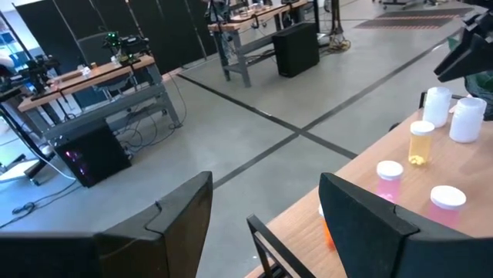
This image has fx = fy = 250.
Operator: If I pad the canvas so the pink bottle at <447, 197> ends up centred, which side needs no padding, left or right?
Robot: left
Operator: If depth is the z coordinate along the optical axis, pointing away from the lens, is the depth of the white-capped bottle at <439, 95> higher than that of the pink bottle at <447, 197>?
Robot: yes
